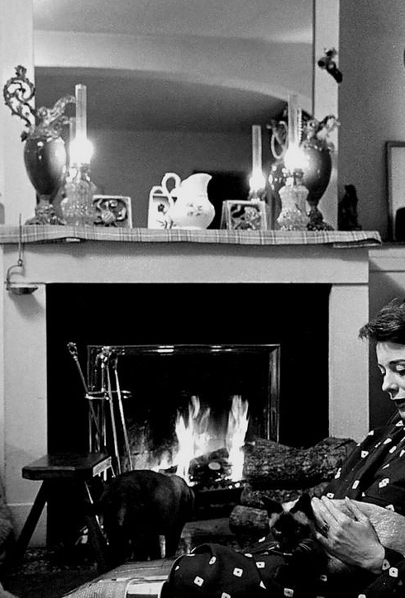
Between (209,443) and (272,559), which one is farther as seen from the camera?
(209,443)

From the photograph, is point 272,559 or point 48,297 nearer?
point 272,559

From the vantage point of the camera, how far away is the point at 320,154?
12.5ft

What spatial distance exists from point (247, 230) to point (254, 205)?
0.23 metres

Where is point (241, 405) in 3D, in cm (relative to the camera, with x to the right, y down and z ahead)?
(17, 47, 394)

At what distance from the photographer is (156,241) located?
11.8 feet

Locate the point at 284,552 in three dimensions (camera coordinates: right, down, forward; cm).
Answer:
(16, 49, 174)

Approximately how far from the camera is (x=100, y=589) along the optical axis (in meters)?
1.79

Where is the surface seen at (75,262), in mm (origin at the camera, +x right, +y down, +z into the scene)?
(-507, -147, 3579)

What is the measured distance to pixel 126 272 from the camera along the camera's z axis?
362 centimetres

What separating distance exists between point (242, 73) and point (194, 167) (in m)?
0.47

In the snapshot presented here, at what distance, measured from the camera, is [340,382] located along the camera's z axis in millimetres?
3848

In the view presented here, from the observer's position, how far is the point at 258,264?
3.76m

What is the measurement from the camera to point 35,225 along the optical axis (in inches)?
137

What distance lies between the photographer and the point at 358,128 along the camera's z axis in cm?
450

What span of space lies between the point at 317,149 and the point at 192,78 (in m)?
0.63

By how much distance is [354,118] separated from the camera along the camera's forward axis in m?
4.49

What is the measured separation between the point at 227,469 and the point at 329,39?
1.96m

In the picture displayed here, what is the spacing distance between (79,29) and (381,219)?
177 centimetres

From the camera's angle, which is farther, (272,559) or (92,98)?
(92,98)

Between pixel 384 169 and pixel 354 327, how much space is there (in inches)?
41.0
